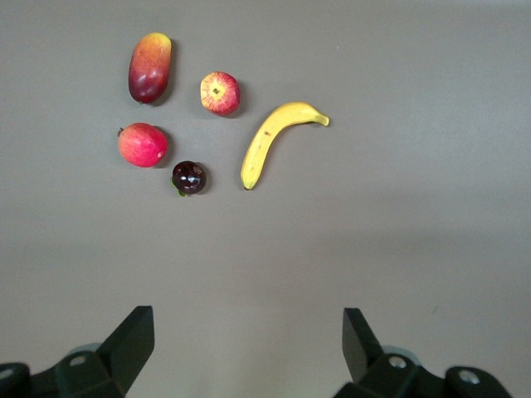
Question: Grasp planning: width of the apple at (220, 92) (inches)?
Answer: 2.5

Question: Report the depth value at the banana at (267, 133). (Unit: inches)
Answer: 21.8

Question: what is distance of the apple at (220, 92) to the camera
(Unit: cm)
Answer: 52.5

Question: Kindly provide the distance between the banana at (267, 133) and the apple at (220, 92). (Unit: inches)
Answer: 4.1

